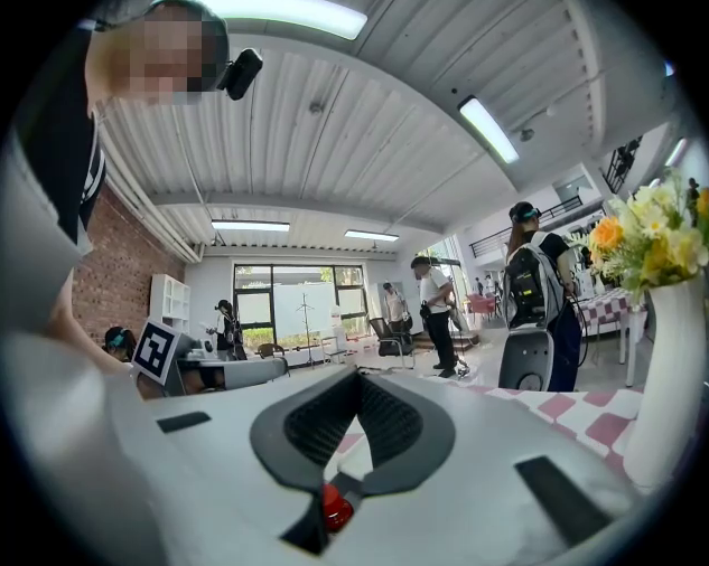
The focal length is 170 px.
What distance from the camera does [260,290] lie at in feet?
13.048

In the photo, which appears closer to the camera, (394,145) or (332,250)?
(394,145)

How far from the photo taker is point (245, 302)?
12.481ft

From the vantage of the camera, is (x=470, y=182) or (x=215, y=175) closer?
(x=215, y=175)

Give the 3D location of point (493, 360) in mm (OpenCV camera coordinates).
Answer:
(2263, 1281, 2157)

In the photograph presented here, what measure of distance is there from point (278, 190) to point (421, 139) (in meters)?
2.076

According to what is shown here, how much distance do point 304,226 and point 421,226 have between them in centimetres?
260.2

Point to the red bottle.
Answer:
(336, 509)

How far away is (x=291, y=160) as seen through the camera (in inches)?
68.96

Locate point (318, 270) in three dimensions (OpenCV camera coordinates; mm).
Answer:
(-1004, -361, 4667)

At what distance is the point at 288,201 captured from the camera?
237.2cm

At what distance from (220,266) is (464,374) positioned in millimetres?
5308

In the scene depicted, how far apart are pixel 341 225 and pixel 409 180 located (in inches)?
65.49

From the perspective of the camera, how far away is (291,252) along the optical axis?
4173 mm

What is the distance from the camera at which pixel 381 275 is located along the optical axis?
5093mm

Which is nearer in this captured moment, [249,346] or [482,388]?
[482,388]

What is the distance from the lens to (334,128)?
1.419 meters

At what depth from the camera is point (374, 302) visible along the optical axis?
445.6 centimetres
